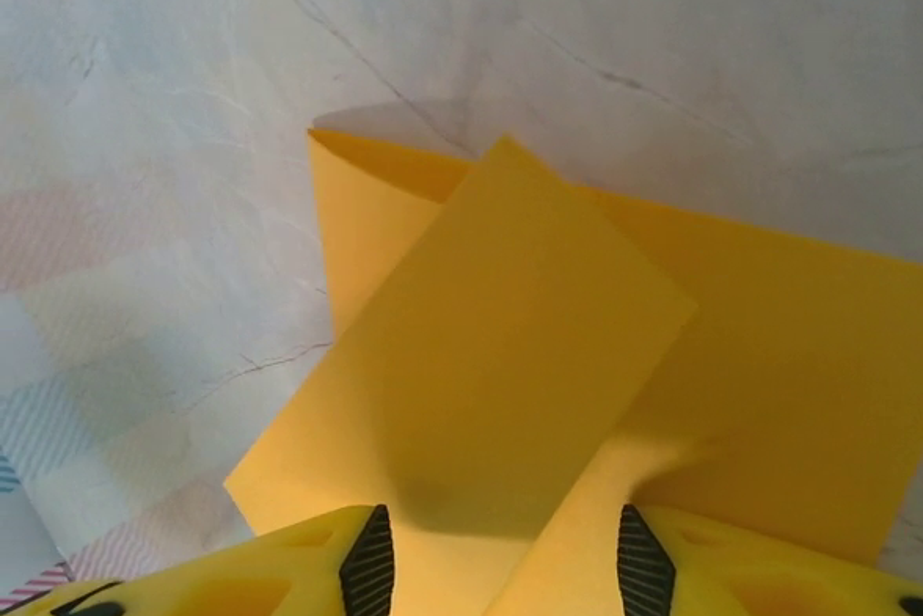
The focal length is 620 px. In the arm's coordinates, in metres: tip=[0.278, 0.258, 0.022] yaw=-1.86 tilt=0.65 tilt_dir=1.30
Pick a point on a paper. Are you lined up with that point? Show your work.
Paper: at (468, 393)
Spot straight below the gripper: (504, 535)
Offset right in the picture ≈ -0.008 m
Offset up in the picture ≈ 0.022 m
Picture right, in the arm's axes = (cos(yaw), sin(yaw)) = (cos(-1.86), sin(-1.86)) = (-0.285, -0.958)
Picture up, in the arm's axes = (-sin(yaw), cos(yaw)) = (0.958, -0.285)
Move = offset right × picture right + offset up × picture up = -0.008 × (-0.285, -0.958) + 0.022 × (0.958, -0.285) = (0.023, 0.001) m
Goal = tip + move = (0.278, 0.258) + (0.023, 0.001) = (0.301, 0.259) m
Distance to move = √(0.023² + 0.001²) = 0.023 m
Lined up (within 0.02 m)? 0.023 ≥ 0.02, so no
